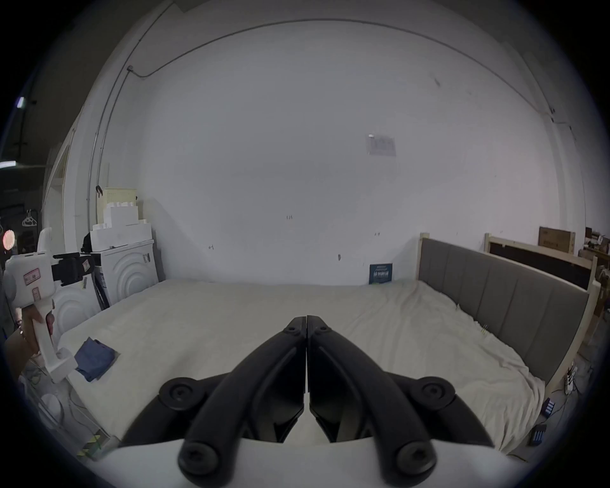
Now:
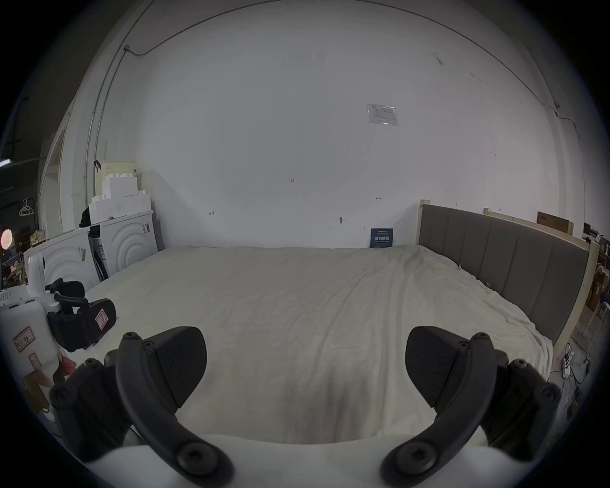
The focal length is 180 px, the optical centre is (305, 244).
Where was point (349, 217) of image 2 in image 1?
[348, 254]
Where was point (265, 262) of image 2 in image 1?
[262, 302]
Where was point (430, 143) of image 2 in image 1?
[430, 173]
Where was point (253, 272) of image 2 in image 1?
[250, 315]
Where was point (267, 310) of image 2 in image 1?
hidden
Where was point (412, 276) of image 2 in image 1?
[408, 320]
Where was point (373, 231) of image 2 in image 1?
[372, 267]
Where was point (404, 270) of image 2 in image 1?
[401, 312]
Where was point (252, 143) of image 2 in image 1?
[250, 178]
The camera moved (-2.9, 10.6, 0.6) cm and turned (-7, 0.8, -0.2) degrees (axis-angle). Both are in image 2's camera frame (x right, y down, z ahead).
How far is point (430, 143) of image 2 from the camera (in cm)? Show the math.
Match in image 1: (430, 173)
Lens distortion: too large to triangulate
Depth ~ 102.5 cm
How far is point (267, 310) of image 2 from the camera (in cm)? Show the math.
Match in image 1: hidden, so can't triangulate
Depth ~ 54.3 cm
